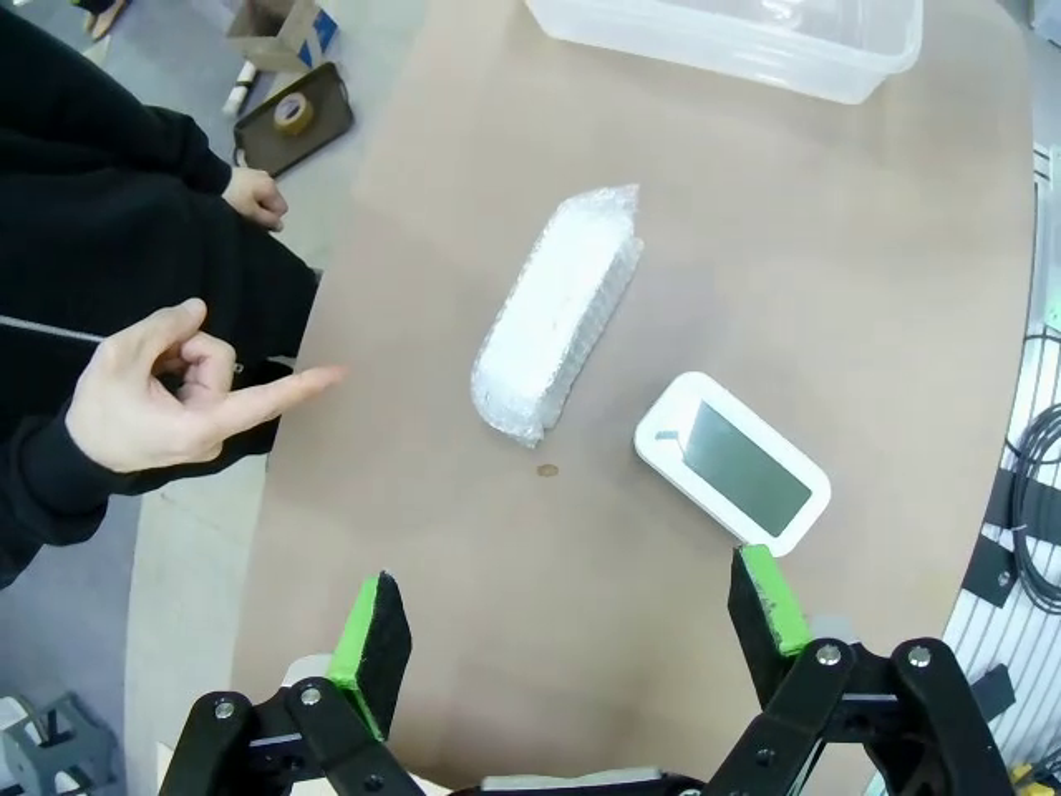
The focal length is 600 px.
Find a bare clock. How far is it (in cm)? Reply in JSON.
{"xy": [733, 466], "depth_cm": 35.1}
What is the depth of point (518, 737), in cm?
40.8
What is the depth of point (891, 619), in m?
0.37
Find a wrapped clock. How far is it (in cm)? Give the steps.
Location: (556, 317)
Opposite edges: (495, 428), (622, 185)
Apparent size = √((622 − 495)² + (428 − 185)²) = 274 px
Physical size ≈ 16.8 cm
Depth = focal length × physical size ÷ apparent size = 600 × 16.8 ÷ 274 = 36.8 cm
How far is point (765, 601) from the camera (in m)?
0.11
